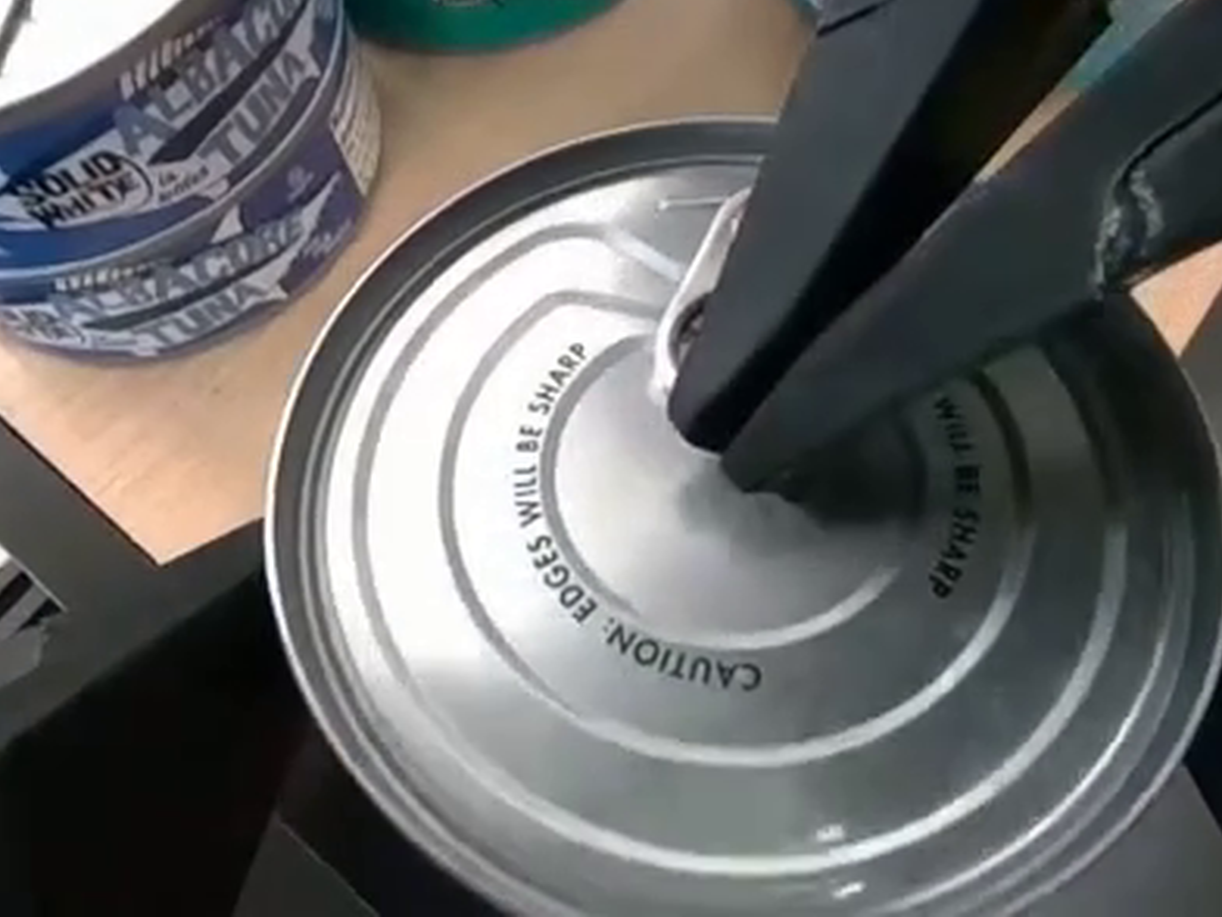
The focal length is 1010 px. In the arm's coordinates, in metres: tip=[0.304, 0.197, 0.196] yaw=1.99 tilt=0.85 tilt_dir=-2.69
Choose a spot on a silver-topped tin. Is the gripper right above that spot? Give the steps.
Silver-topped tin: pixel (565, 609)
Going straight down, the gripper lands at: (732, 542)
Gap right in the picture ≈ -0.016 m
Gap up in the picture ≈ -0.013 m
Picture right, in the arm's axes = (cos(yaw), sin(yaw)) = (cos(1.99), sin(1.99)) = (-0.407, 0.913)
Picture up, in the arm's axes = (-sin(yaw), cos(yaw)) = (-0.913, -0.407)
Move = gap right * picture right + gap up * picture up = -0.016 * (-0.407, 0.913) + (-0.013) * (-0.913, -0.407) = (0.018, -0.009) m
Goal = tip + move = (0.304, 0.197) + (0.018, -0.009) = (0.322, 0.188) m
Length of the move = sqrt(0.018^2 + (-0.009)^2) = 0.02012 m
Lined up (within 0.02 m)? 0.02012 >= 0.02, so no
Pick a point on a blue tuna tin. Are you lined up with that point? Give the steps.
Blue tuna tin: pixel (4, 76)
Going straight down, the gripper lands at: (732, 542)
Gap right in the picture ≈ -0.089 m
Gap up in the picture ≈ 0.056 m
Picture right, in the arm's axes = (cos(yaw), sin(yaw)) = (cos(1.99), sin(1.99)) = (-0.407, 0.913)
Picture up, in the arm's axes = (-sin(yaw), cos(yaw)) = (-0.913, -0.407)
Move = gap right * picture right + gap up * picture up = -0.089 * (-0.407, 0.913) + 0.056 * (-0.913, -0.407) = (-0.015, -0.104) m
Goal = tip + move = (0.304, 0.197) + (-0.015, -0.104) = (0.289, 0.093) m
Length of the move = sqrt((-0.015)^2 + (-0.104)^2) = 0.105 m
Lined up (within 0.02 m)? 0.105 >= 0.02, so no
